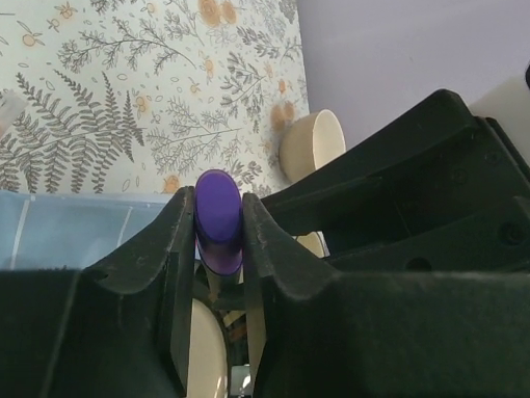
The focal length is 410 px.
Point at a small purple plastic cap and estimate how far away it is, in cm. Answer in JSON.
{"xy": [217, 203], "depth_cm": 12.8}
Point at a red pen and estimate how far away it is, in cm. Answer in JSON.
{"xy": [5, 111], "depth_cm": 25.5}
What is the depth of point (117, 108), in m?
0.34
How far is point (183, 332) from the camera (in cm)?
7.9
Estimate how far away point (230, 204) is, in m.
0.13
